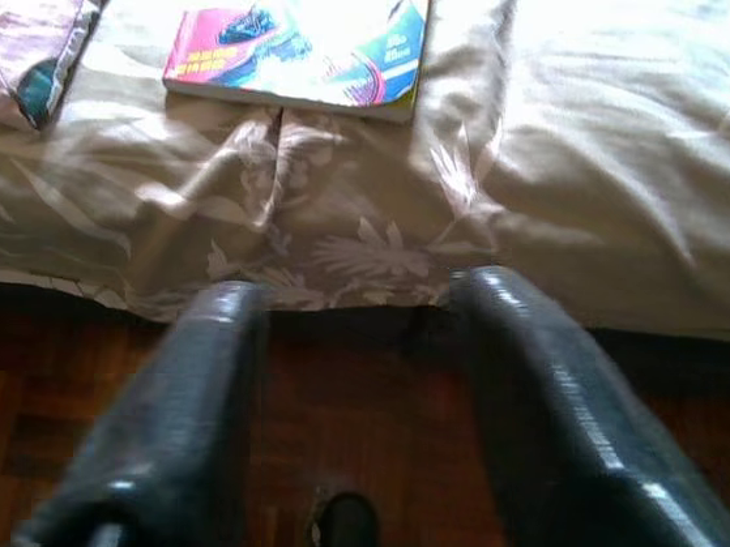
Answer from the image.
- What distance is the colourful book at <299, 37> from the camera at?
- About 10.2 in.
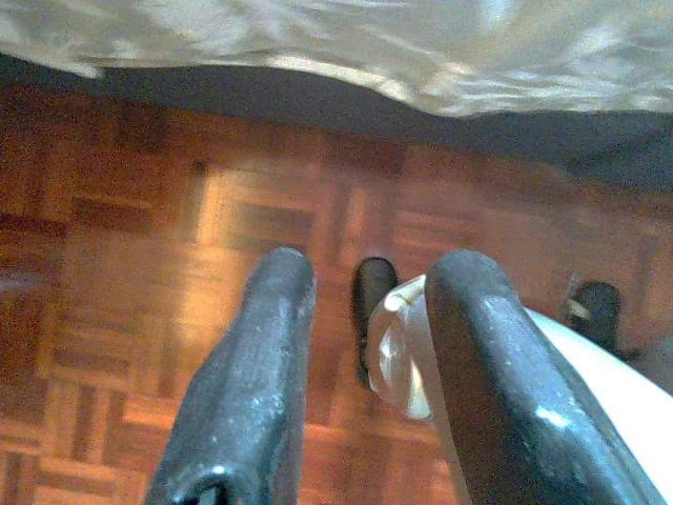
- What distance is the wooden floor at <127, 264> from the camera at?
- About 26.3 in.
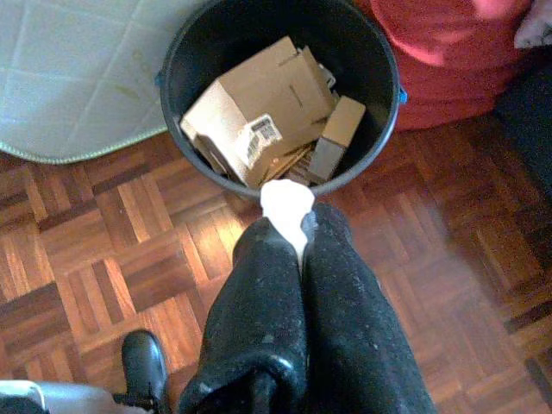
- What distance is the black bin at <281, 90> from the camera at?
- About 18.7 in.
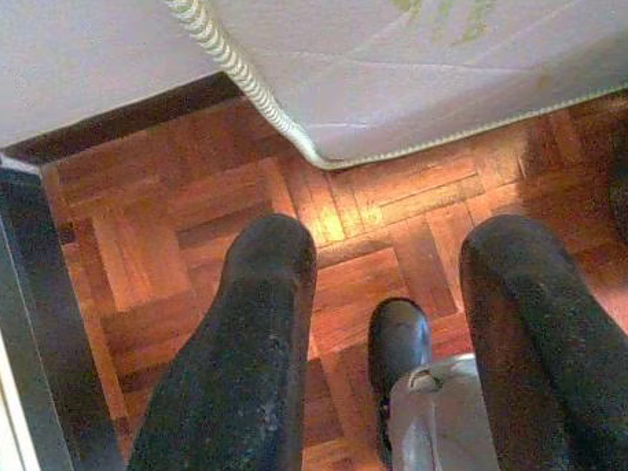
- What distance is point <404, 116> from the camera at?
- About 16.9 in.
